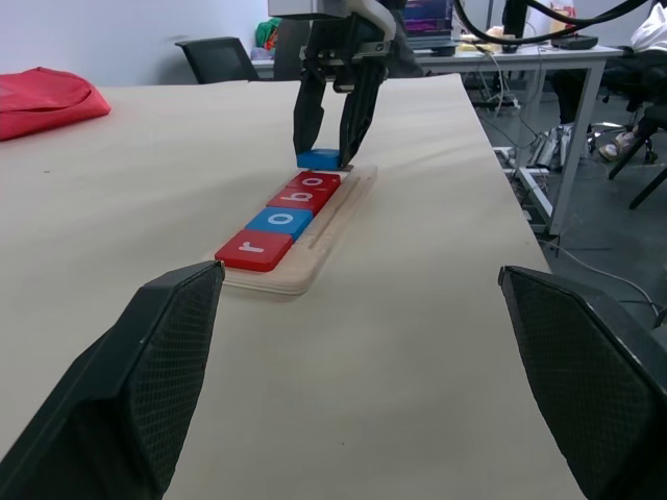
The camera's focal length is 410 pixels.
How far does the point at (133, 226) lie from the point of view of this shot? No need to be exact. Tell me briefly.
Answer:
It's 27 centimeters away.
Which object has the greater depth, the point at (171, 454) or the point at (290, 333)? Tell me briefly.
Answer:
I think the point at (290, 333).
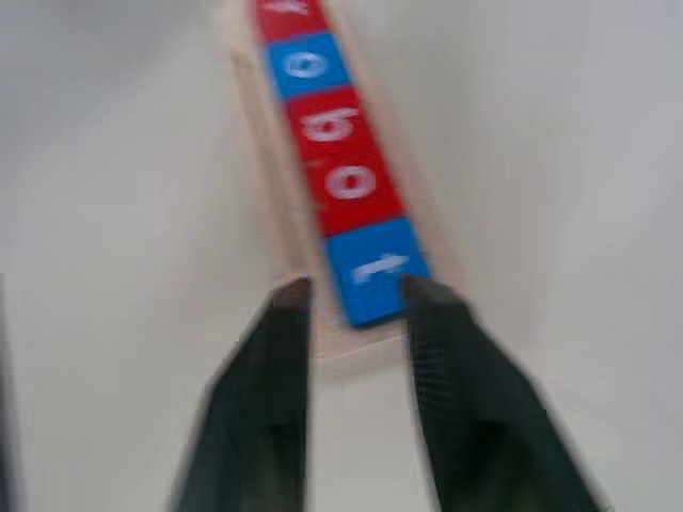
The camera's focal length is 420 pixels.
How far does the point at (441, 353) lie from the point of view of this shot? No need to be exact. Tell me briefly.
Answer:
It's 7 centimeters away.
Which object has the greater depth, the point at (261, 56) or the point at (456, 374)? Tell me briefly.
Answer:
I think the point at (261, 56).
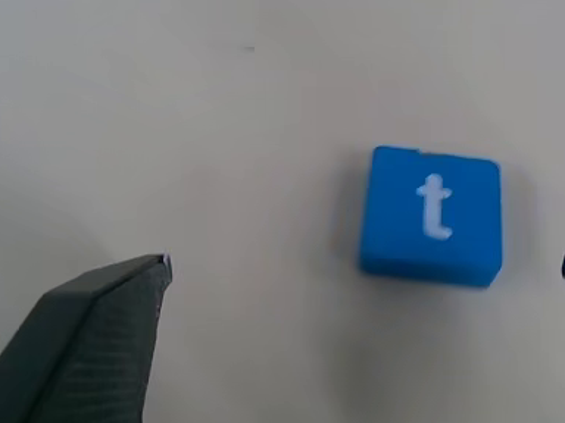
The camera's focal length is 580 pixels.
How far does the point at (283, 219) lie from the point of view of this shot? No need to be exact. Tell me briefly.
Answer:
It's 15 centimeters away.
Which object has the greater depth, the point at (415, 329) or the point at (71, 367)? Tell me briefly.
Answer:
I think the point at (415, 329).
